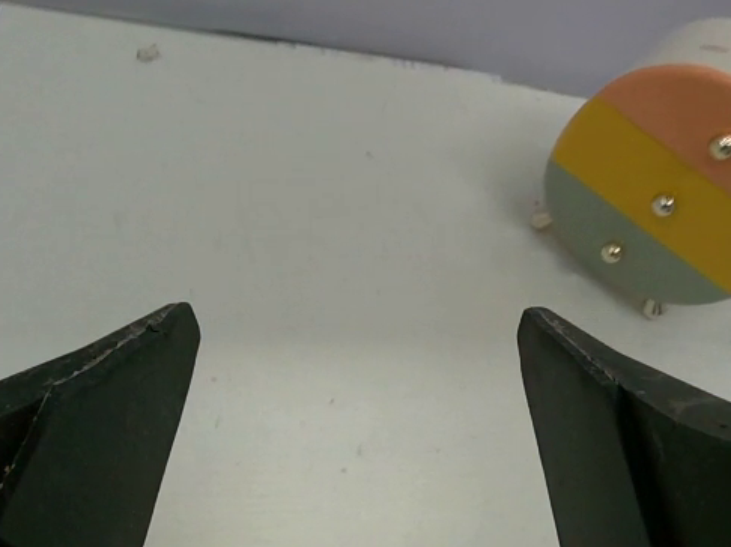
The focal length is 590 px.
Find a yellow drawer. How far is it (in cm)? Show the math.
Pixel: (724, 239)
Edge pixels: (651, 235), (696, 173)
Span in pixels = √((696 - 651)² + (235 - 173)²) = 77 px
Real span ≈ 7.3 cm
Distance = focal length · real span / span in pixels = 590 · 7.3 / 77 = 55.9 cm
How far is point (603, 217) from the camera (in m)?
0.587
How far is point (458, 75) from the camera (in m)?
0.801
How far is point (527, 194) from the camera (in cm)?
69.7
